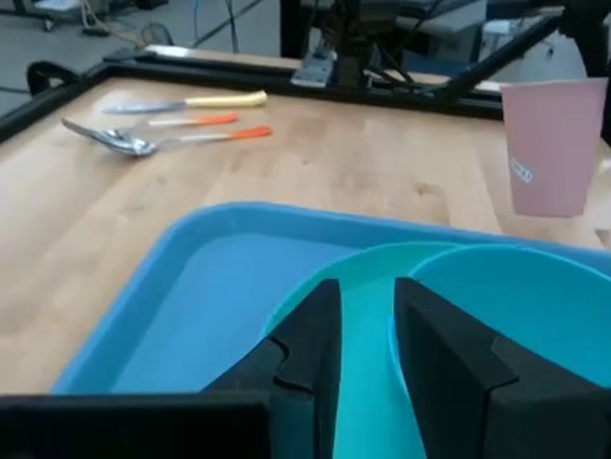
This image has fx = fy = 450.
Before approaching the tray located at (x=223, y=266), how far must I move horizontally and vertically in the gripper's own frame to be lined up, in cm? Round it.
9 cm to the left; 10 cm down
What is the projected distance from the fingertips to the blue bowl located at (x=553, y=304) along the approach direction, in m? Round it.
0.13 m
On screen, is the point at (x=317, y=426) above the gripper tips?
no
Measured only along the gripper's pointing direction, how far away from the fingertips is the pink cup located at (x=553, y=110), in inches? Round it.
11 in
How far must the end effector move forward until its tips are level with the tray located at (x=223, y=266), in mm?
216 mm
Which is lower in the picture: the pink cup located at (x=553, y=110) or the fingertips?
the fingertips
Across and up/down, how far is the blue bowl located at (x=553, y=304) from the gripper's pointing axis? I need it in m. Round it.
0.12 m to the right; 0.08 m down
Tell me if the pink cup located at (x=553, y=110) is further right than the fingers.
yes
